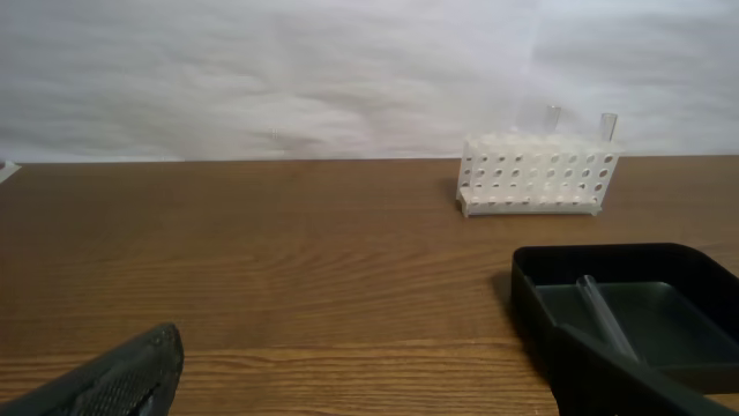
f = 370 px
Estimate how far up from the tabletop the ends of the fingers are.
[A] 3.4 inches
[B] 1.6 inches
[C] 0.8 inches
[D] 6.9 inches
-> [D]
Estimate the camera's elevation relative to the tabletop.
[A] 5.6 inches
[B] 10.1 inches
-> [B]
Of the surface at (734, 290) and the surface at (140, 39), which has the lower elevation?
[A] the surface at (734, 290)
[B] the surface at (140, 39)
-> [A]
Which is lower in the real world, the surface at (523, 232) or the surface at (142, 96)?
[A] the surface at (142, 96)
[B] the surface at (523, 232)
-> [B]
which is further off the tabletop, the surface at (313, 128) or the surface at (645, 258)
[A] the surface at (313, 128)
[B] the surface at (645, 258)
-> [A]
